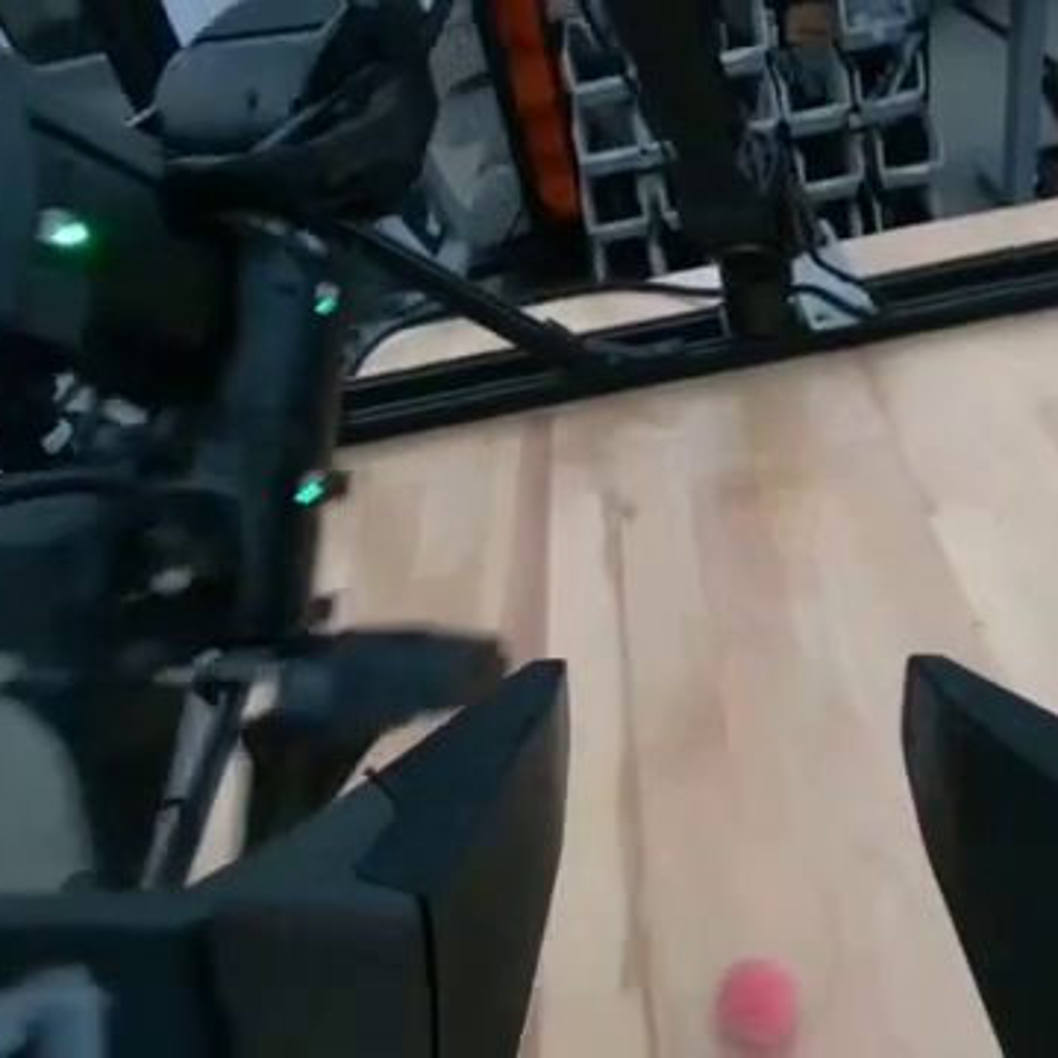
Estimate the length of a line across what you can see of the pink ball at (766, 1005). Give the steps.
Actual size: about 3.0 cm
Endpoints: (718, 1005), (794, 1005)
Size in pixels = 794 - 718 = 76 px
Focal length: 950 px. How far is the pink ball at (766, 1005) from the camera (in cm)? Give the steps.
Depth = focal length * actual size / size in pixels = 950 * 3.0 / 76 = 37.5 cm
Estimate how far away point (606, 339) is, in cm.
77.6
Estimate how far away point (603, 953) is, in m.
0.404
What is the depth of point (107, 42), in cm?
58.0
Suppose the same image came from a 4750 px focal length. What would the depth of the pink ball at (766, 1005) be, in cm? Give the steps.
Depth = focal length * actual size / size in pixels = 4750 * 3.0 / 76 = 187.5 cm
